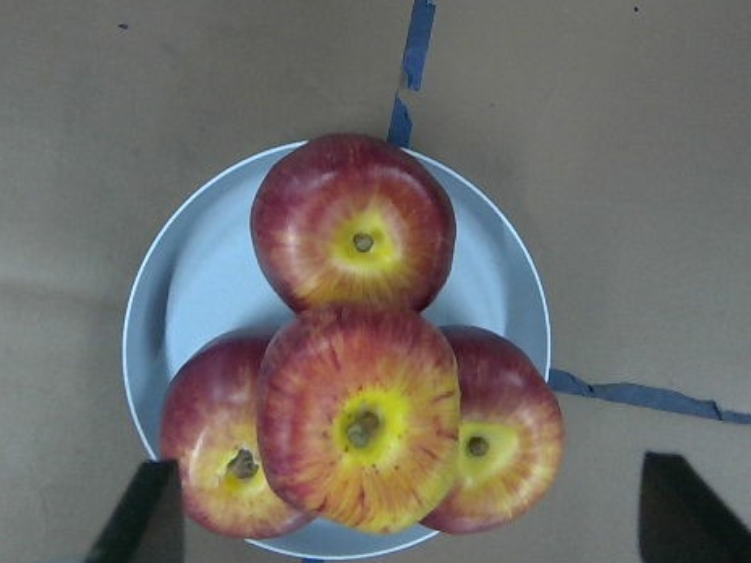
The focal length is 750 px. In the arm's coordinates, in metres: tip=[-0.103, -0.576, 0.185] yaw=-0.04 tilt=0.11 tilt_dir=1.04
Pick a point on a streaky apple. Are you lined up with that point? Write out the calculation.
Streaky apple: pixel (353, 224)
Spot straight below the gripper: (385, 410)
Gap right in the picture ≈ -0.005 m
Gap up in the picture ≈ 0.052 m
Picture right, in the arm's axes = (cos(yaw), sin(yaw)) = (cos(-0.04), sin(-0.04)) = (0.999, -0.040)
Picture up, in the arm's axes = (-sin(yaw), cos(yaw)) = (0.040, 0.999)
Move = gap right × picture right + gap up × picture up = -0.005 × (0.999, -0.040) + 0.052 × (0.040, 0.999) = (-0.003, 0.052) m
Goal = tip + move = (-0.103, -0.576) + (-0.003, 0.052) = (-0.106, -0.524) m
Length of the move = √((-0.003)² + 0.052²) = 0.052 m
Lined up (within 0.02 m)? 0.052 ≥ 0.02, so no
